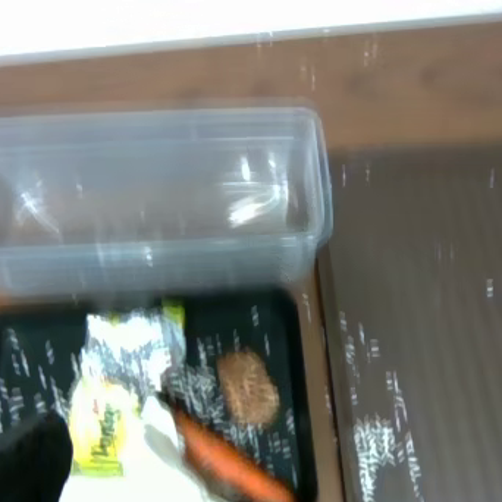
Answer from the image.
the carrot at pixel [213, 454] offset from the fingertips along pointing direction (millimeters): 187
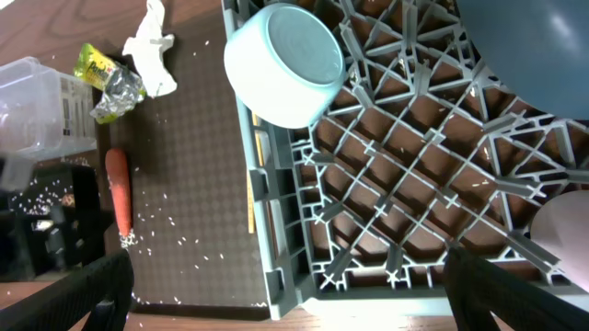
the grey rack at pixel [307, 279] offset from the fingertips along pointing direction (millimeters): 177
